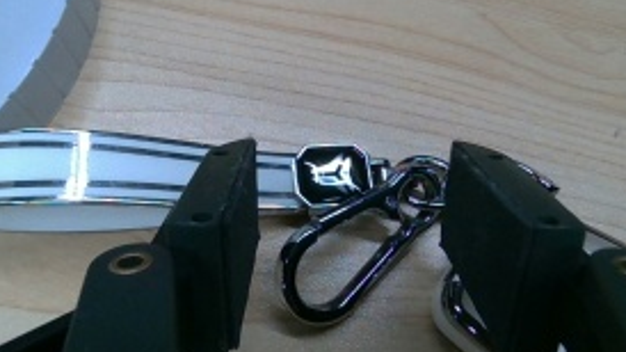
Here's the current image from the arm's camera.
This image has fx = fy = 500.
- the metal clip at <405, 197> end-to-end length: 4.7 centimetres
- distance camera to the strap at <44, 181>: 9.7 centimetres
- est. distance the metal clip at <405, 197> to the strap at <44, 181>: 7.7 centimetres
